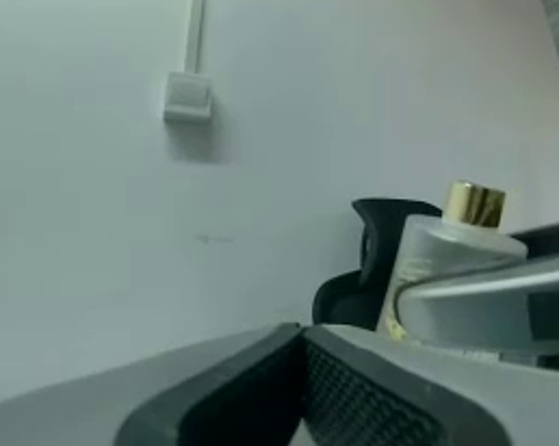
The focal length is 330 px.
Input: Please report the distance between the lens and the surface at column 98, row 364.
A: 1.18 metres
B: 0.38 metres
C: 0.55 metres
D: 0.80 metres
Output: C
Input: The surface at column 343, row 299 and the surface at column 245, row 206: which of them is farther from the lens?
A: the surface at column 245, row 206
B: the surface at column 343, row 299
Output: A
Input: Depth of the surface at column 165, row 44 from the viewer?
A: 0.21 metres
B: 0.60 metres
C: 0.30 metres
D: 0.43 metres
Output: B
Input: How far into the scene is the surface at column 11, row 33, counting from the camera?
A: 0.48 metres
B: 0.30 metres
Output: A
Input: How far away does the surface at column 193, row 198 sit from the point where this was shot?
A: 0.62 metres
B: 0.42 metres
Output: A
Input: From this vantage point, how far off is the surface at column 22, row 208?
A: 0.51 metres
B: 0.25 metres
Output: A
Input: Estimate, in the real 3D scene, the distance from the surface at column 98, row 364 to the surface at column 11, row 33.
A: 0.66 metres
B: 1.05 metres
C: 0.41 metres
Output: A
